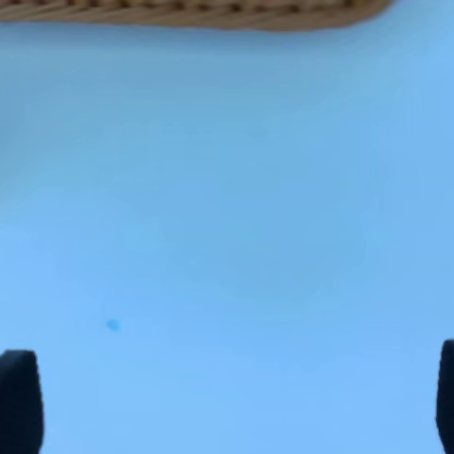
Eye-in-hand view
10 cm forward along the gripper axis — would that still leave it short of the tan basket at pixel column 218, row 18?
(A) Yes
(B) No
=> (A)
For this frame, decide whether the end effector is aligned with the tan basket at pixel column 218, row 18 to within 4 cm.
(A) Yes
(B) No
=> (B)
